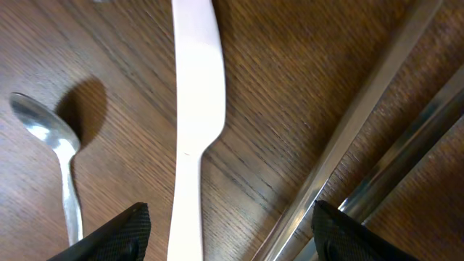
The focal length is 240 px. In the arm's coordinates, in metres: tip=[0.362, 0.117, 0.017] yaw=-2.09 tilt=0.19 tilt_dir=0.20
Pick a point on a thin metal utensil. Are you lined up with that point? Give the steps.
Thin metal utensil: pixel (419, 15)
Spot straight below the gripper: (237, 181)
Gap right in the picture ≈ 0.068 m
Gap up in the picture ≈ 0.077 m
Picture right, in the arm's axes = (cos(yaw), sin(yaw)) = (cos(-2.09), sin(-2.09)) = (-0.496, -0.868)
Picture up, in the arm's axes = (-sin(yaw), cos(yaw)) = (0.868, -0.496)
Move = gap right · picture right + gap up · picture up = 0.068 · (-0.496, -0.868) + 0.077 · (0.868, -0.496) = (0.033, -0.097) m
New position = tip + move = (0.362, 0.117) + (0.033, -0.097) = (0.395, 0.020) m
Distance to move = √(0.033² + (-0.097)²) = 0.102 m
Lined up (within 0.02 m)? 0.102 ≥ 0.02, so no
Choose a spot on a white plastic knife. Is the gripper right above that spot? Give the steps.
White plastic knife: pixel (199, 50)
Spot straight below the gripper: (237, 181)
Gap right in the picture ≈ -0.017 m
Gap up in the picture ≈ 0.063 m
Picture right, in the arm's axes = (cos(yaw), sin(yaw)) = (cos(-2.09), sin(-2.09)) = (-0.496, -0.868)
Picture up, in the arm's axes = (-sin(yaw), cos(yaw)) = (0.868, -0.496)
Move = gap right · picture right + gap up · picture up = -0.017 · (-0.496, -0.868) + 0.063 · (0.868, -0.496) = (0.063, -0.016) m
New position = tip + move = (0.362, 0.117) + (0.063, -0.016) = (0.425, 0.101) m
Distance to move = √(0.063² + (-0.016)²) = 0.065 m
Lined up (within 0.02 m)? 0.065 ≥ 0.02, so no
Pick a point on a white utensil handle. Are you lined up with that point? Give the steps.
White utensil handle: pixel (185, 238)
Spot straight below the gripper: (237, 181)
Gap right in the picture ≈ -0.029 m
Gap up in the picture ≈ -0.040 m
Picture right, in the arm's axes = (cos(yaw), sin(yaw)) = (cos(-2.09), sin(-2.09)) = (-0.496, -0.868)
Picture up, in the arm's axes = (-sin(yaw), cos(yaw)) = (0.868, -0.496)
Move = gap right · picture right + gap up · picture up = -0.029 · (-0.496, -0.868) + (-0.040) · (0.868, -0.496) = (-0.020, 0.045) m
New position = tip + move = (0.362, 0.117) + (-0.020, 0.045) = (0.342, 0.162) m
Distance to move = √((-0.020)² + 0.045²) = 0.049 m
Lined up (within 0.02 m)? 0.049 ≥ 0.02, so no
